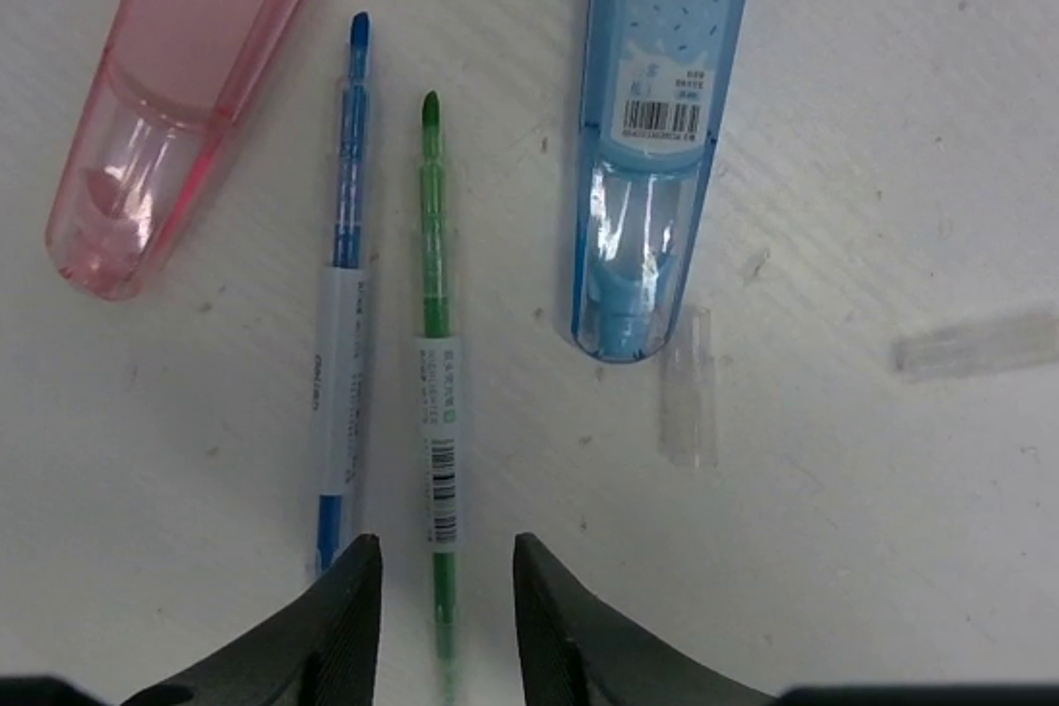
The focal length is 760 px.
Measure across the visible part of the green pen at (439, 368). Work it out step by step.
Physical size: about 12.8 cm
Edge pixels: (439, 120), (439, 677)
Size in pixels = 677 - 120 = 557 px
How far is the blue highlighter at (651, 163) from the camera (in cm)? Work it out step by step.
Physical size: about 2.3 cm
Edge pixels: (579, 157), (709, 168)
Size in pixels = sqrt((709 - 579)^2 + (168 - 157)^2) = 130 px
Distance from the camera = focal length * physical size / size in pixels = 760 * 2.3 / 130 = 13.4 cm
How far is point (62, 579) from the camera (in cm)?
18.0
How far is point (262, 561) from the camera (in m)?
0.178
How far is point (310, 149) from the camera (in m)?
0.145
